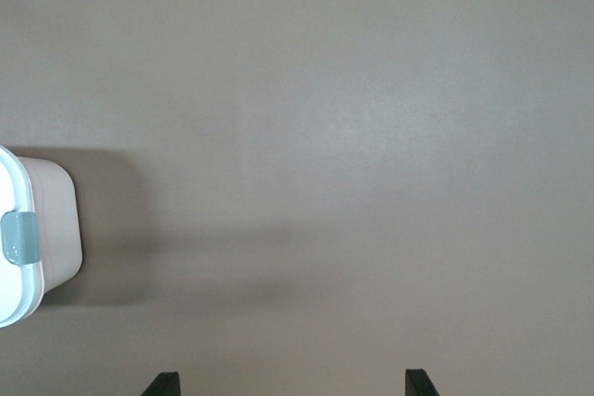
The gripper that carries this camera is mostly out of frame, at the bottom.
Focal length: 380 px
the lid at (21,264) offset left or right of the fingertips (centimetres; positive means right):
-32
TCP to the lid at (21,264) along tool axis (centimetres):
26
